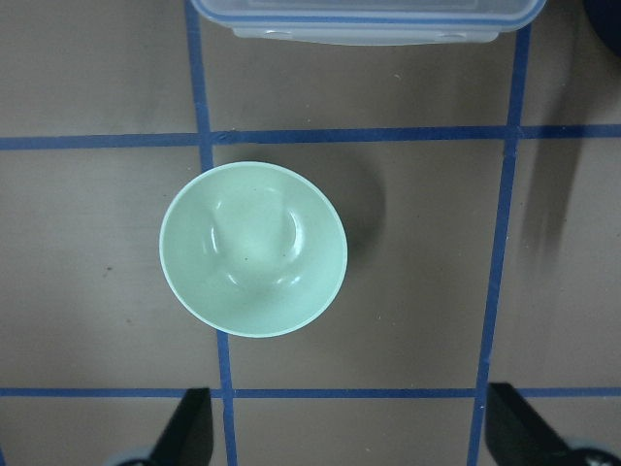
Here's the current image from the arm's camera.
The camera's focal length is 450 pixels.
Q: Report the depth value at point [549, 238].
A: Maybe 0.369 m.
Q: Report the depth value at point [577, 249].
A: Maybe 0.371 m.
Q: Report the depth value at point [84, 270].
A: Maybe 0.390 m.
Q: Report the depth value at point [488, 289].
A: Maybe 0.385 m.
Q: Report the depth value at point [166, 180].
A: Maybe 0.363 m.
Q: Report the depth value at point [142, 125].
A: Maybe 0.349 m.
